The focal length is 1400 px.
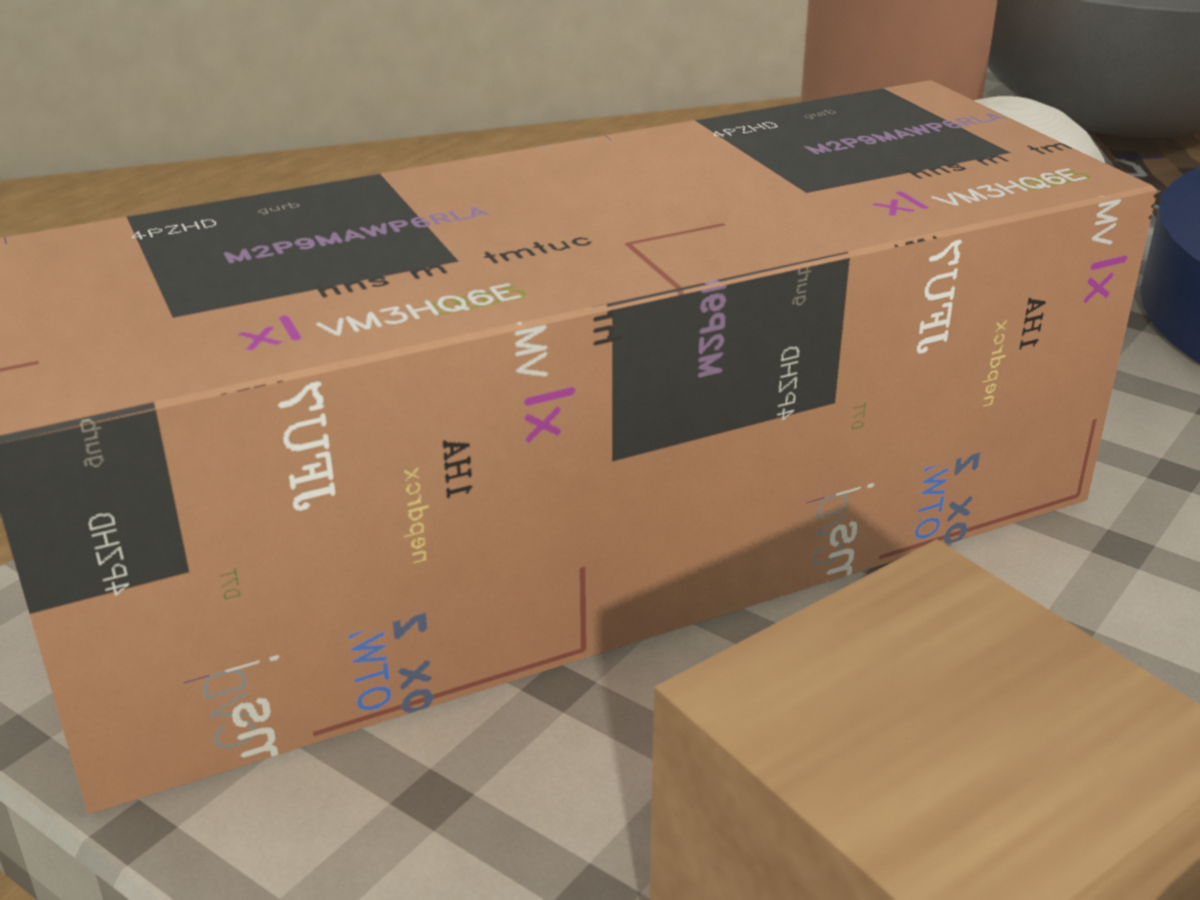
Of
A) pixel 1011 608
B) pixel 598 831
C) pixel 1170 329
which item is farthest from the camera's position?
pixel 1170 329

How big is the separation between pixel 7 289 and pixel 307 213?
0.173ft

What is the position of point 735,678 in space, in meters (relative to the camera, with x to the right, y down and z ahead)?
(0.017, 0.029, 0.177)

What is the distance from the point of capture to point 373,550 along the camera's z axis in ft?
0.735

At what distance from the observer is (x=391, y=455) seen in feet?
0.710

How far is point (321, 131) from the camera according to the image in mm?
2858

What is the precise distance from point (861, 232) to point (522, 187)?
6.4 centimetres

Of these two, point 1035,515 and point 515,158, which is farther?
point 1035,515

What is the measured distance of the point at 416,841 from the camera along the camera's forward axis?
0.222 metres

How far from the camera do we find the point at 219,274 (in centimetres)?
23.0

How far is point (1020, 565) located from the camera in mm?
281

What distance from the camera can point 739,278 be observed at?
0.229 metres

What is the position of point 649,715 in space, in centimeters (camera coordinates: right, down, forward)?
(0.9, 4.7, 24.5)

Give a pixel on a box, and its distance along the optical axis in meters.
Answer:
(534,408), 0.224 meters

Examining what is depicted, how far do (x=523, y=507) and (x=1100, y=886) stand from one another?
0.367 ft

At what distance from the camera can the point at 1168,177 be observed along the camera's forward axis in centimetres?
44.8

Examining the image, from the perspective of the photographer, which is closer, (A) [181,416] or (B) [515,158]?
(A) [181,416]

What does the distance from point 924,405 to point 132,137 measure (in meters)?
2.749
